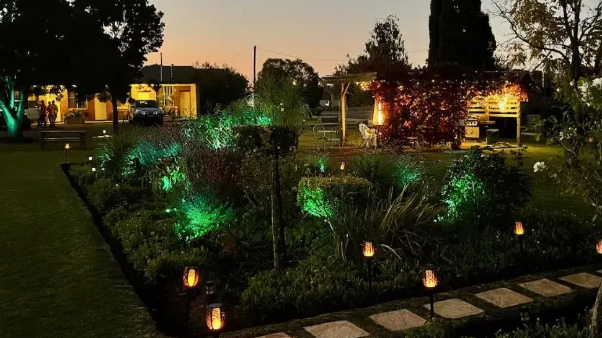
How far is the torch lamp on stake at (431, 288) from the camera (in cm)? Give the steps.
Opposite edges: (430, 267), (430, 317)
Actual span ≈ 29.7 cm
Span in pixels = 317 - 267 = 50 px
Focal length ≈ 570 px
Distance = focal length * actual span / span in pixels = 570 * 29.7 / 50 = 338.6 cm
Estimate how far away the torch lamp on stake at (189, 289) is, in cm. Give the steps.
Opposite edges: (187, 266), (187, 331)
Actual span ≈ 39.0 cm
Span in pixels = 331 - 266 = 65 px
Distance = focal length * actual span / span in pixels = 570 * 39.0 / 65 = 342.0 cm
